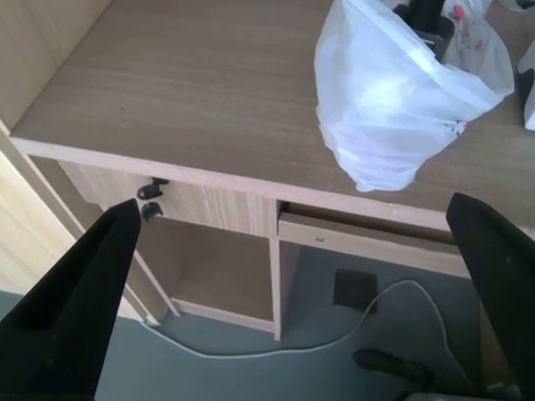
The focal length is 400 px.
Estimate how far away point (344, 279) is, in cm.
102.9
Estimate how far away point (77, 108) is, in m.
0.434
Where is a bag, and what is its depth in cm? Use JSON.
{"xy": [400, 91], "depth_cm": 27.8}
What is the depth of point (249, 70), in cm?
46.5
